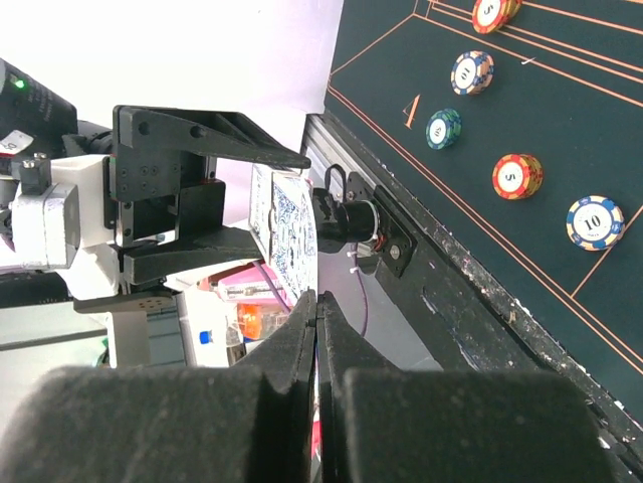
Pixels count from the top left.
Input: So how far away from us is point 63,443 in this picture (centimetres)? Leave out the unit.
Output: 3.0
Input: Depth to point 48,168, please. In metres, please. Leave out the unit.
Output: 0.222
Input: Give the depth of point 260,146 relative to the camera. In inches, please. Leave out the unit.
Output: 10.9
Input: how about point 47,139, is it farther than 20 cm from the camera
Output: Yes
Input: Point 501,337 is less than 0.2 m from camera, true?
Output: No
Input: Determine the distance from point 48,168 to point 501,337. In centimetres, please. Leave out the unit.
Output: 42.2
